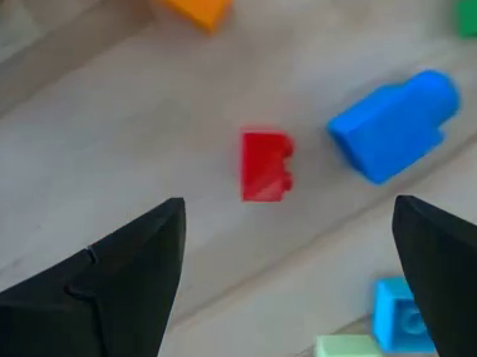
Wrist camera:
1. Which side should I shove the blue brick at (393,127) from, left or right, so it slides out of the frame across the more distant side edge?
Right.
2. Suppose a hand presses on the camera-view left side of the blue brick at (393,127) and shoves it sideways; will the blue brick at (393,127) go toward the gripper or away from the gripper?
Away from the gripper.
